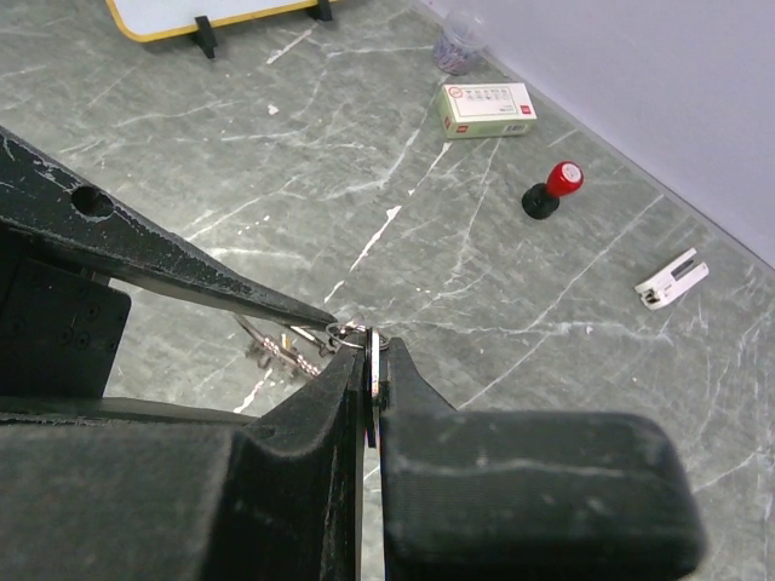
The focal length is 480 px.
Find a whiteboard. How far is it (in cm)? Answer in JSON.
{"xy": [147, 21], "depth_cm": 48.4}
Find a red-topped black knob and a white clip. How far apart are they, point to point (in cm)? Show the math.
Red-topped black knob: at (566, 178), depth ≈ 51.4 cm
White clip: at (676, 277), depth ≈ 57.2 cm
Offset across the image ≈ 18.8 cm
Depth offset = 57.2 - 51.4 = 5.8 cm
Straight-line distance = sqrt(offset across the image^2 + depth offset^2) = sqrt(18.8^2 + 5.8^2) = 19.7 cm
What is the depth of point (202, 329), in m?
0.435
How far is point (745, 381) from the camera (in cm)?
58.3
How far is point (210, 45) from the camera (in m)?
0.508
